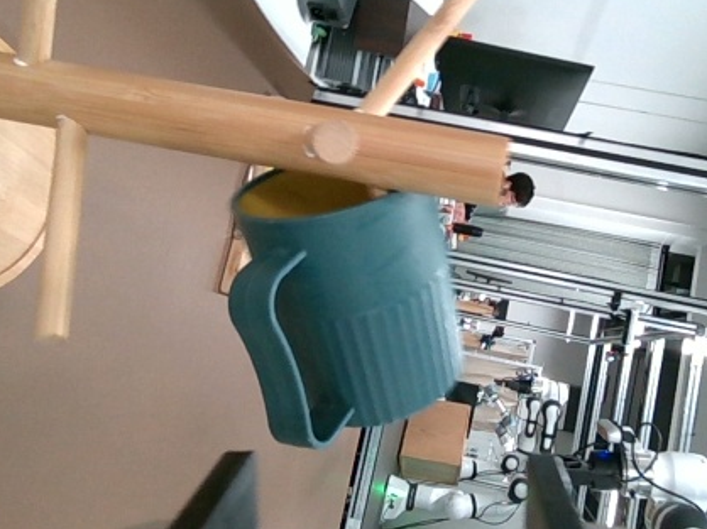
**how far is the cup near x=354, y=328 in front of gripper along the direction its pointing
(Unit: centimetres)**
approx. 5.5 centimetres

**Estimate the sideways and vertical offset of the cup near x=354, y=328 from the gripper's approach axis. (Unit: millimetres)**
16 millimetres to the left and 25 millimetres up

